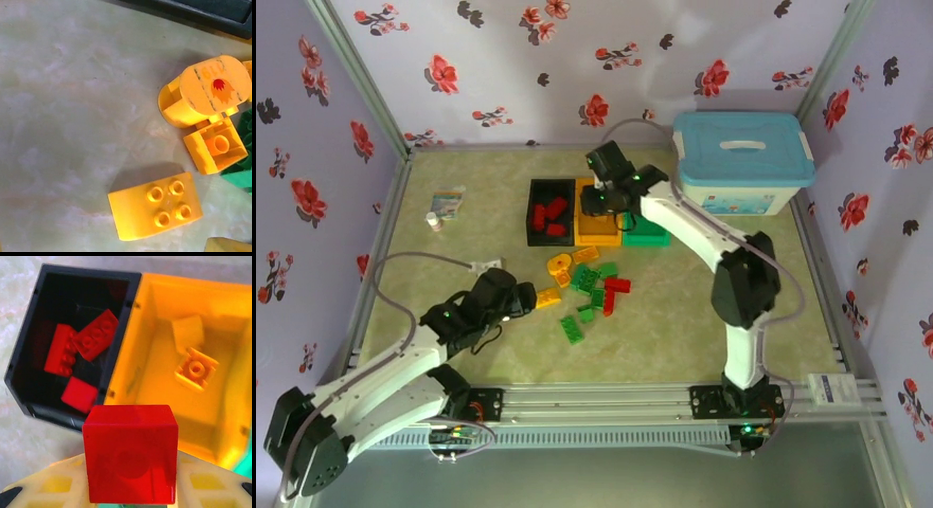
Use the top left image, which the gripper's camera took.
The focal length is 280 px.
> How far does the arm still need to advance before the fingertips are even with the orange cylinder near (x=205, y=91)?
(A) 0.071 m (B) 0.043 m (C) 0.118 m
(C) 0.118 m
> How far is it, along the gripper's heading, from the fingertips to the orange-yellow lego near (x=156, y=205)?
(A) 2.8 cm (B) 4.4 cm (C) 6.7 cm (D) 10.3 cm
(C) 6.7 cm
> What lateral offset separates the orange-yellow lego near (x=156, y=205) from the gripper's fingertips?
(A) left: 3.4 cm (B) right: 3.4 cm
(B) right: 3.4 cm
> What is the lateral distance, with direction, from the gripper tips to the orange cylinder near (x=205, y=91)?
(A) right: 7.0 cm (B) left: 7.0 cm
(A) right: 7.0 cm
